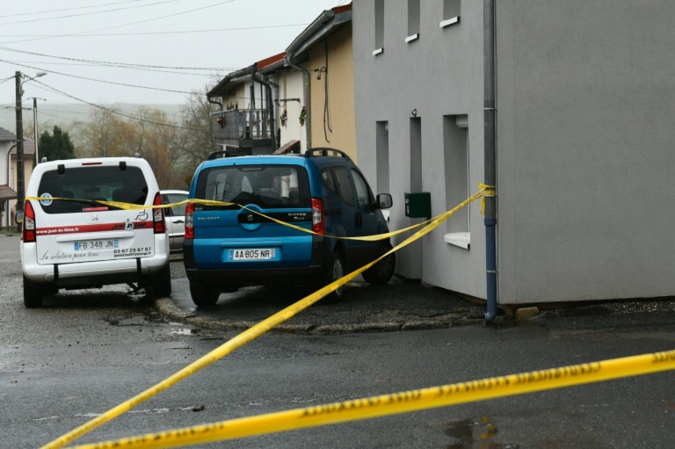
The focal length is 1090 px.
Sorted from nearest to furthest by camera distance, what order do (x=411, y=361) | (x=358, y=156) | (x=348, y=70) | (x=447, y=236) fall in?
(x=411, y=361) → (x=447, y=236) → (x=358, y=156) → (x=348, y=70)

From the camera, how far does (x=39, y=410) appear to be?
734 cm

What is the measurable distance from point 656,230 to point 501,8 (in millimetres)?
2872

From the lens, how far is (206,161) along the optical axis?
12.7m

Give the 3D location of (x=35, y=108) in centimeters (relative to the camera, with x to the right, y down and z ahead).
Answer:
(-1912, -732, 6862)

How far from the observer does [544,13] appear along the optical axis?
436 inches

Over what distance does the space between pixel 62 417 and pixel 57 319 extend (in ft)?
18.5

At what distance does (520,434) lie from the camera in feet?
20.2

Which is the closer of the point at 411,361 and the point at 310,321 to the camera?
the point at 411,361

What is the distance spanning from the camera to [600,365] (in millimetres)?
4102

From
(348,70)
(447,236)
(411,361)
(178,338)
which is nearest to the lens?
(411,361)

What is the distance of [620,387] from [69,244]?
317 inches

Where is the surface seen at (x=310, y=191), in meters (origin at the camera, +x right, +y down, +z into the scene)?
(-0.31, -0.37, 12.20)

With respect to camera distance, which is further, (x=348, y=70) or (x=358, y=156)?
(x=348, y=70)

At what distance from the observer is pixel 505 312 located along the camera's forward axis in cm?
1124

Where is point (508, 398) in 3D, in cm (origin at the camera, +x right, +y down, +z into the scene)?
(112, 114, 712)

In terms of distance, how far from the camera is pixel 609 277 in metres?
11.3

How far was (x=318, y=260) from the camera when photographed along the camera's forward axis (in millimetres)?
12094

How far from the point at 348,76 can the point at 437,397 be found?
2057cm

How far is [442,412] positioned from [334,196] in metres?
6.19

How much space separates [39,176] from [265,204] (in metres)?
3.20

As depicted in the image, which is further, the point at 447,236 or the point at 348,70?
the point at 348,70

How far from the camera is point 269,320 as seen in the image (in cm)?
595
